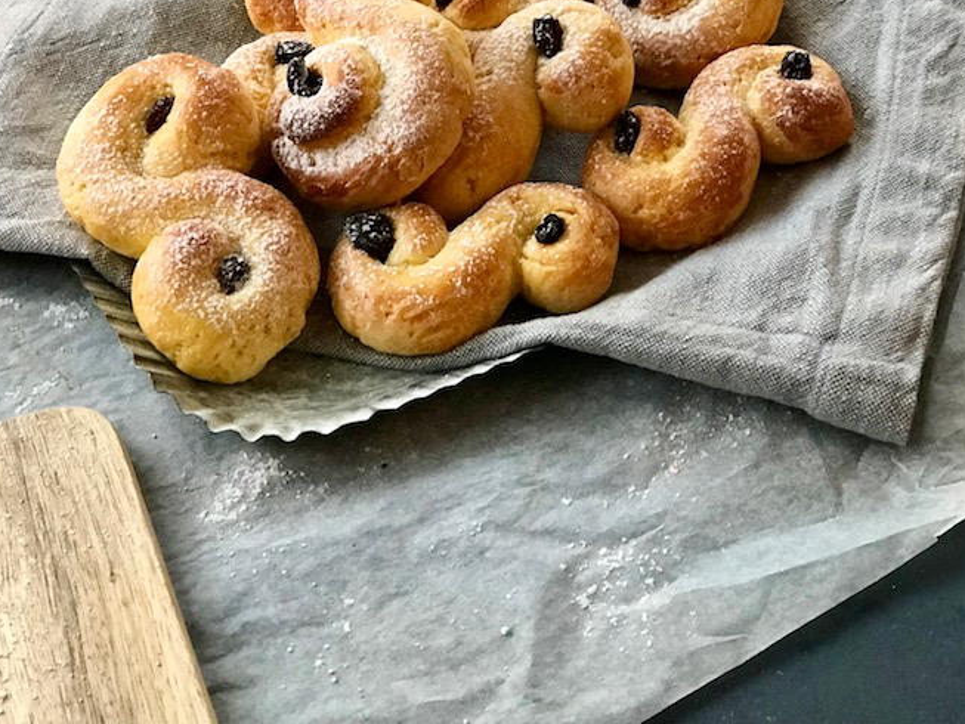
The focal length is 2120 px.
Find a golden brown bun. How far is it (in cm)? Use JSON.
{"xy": [191, 213], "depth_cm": 70.1}
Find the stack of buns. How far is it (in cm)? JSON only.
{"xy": [454, 102], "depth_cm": 70.5}
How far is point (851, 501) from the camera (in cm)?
65.4
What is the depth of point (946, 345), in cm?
68.5
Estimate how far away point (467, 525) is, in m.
0.660
